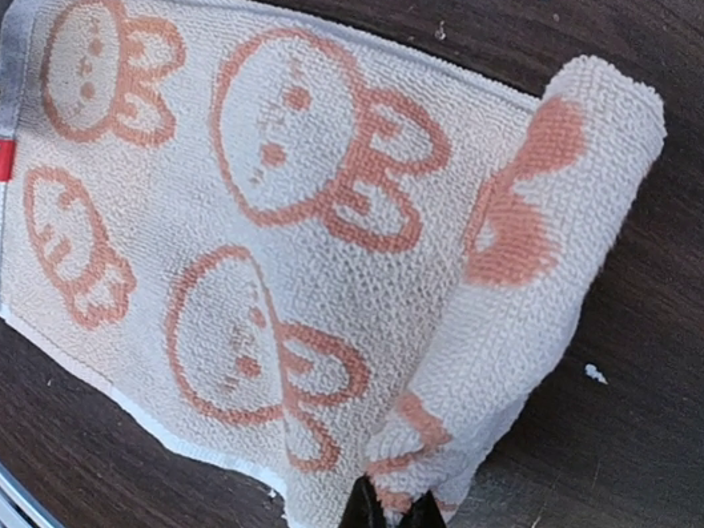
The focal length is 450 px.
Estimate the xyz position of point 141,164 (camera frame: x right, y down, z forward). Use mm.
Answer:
(-62, -29, 121)

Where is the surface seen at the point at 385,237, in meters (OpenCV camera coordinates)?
(0.008, -0.006, 0.105)

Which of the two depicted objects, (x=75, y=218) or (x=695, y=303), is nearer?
(x=695, y=303)

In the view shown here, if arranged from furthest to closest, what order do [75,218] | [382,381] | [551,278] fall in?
1. [75,218]
2. [382,381]
3. [551,278]

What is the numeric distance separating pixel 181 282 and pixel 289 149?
0.05 m

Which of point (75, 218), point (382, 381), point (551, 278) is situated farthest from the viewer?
point (75, 218)

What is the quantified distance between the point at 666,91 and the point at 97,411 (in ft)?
0.73

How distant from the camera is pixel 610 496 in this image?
114 mm

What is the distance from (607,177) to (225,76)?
0.10 meters

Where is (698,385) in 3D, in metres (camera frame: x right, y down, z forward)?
(0.105, 0.038, 0.106)

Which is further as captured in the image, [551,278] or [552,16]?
[552,16]

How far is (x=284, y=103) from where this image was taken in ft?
0.35

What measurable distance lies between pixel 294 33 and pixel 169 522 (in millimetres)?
174

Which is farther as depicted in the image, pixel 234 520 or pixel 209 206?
pixel 234 520

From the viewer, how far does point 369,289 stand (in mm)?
106

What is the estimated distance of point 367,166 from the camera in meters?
0.10

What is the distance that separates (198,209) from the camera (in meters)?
0.12

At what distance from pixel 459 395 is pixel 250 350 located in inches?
2.48

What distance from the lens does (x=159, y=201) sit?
0.12 m

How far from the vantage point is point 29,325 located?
14.1 centimetres

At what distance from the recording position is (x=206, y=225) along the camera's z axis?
0.386 ft

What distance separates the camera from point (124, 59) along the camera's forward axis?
0.12 m

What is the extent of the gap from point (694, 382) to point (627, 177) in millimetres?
88
